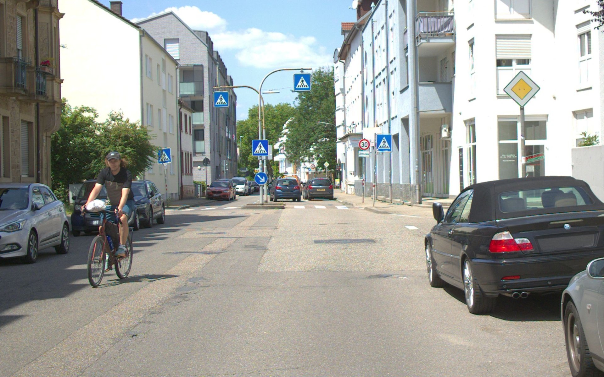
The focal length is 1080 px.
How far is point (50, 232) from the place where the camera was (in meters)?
20.0

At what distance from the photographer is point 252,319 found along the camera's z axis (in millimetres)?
11054

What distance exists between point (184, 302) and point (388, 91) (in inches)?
1896

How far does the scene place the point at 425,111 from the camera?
4555 centimetres

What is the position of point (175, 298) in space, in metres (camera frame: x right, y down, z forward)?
(-1.48, 1.35, 12.83)

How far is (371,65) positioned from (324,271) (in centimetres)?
5630

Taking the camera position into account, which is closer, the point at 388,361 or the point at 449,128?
the point at 388,361

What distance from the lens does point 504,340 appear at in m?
9.75

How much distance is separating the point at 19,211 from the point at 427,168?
28.3 meters

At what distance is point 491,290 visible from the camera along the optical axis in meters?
11.0

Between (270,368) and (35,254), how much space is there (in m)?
11.6

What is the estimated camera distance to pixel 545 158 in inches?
1570

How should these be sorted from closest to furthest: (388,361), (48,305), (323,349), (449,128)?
(388,361), (323,349), (48,305), (449,128)

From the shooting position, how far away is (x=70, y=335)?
9915mm

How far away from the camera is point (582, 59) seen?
38.2 meters

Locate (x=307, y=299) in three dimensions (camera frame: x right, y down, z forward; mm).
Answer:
(91, 1365, 12855)

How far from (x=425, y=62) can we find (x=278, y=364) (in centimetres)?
3804

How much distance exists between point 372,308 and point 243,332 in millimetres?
2369

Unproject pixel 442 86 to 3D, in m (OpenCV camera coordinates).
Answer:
(6.02, -4.14, 45.58)

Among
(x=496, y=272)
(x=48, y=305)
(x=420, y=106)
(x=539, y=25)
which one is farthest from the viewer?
(x=420, y=106)

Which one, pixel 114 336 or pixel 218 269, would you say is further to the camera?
pixel 218 269

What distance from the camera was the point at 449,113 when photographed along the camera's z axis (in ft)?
155

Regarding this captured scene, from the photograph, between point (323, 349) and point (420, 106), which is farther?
point (420, 106)
